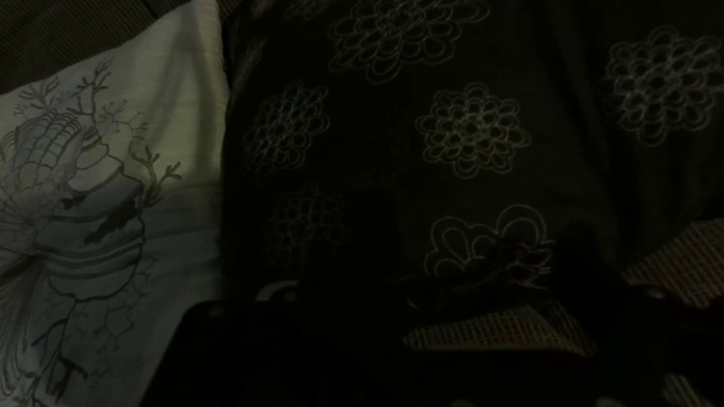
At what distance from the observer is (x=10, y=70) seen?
497mm

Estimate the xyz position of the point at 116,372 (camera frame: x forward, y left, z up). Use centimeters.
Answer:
(31.6, 18.9, -12.7)

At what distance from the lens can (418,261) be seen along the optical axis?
19.3cm

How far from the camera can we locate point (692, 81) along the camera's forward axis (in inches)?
6.81

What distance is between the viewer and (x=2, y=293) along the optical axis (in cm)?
39.5

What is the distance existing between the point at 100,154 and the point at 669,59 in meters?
0.42

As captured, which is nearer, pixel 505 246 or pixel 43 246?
pixel 505 246

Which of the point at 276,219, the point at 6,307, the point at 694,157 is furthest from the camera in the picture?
the point at 6,307

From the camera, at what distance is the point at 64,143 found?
1.335ft

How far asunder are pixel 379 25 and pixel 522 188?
0.14 meters

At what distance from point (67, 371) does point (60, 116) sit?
25.8cm

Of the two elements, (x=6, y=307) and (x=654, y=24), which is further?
(x=6, y=307)

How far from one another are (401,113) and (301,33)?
133mm

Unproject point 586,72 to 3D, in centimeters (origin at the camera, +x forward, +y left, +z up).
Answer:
(19.7, -10.5, 6.4)

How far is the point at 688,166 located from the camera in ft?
0.57

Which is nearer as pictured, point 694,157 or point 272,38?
point 694,157

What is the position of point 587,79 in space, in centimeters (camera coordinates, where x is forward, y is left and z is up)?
(19.6, -10.5, 5.9)

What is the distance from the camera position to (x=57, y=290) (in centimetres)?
35.7

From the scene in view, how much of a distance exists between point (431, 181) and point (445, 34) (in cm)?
9.1

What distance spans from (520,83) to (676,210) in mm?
88

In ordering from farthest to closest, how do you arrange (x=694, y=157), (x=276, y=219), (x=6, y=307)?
(x=6, y=307) → (x=276, y=219) → (x=694, y=157)

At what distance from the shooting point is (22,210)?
399 mm

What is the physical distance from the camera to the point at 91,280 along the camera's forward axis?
0.34 metres
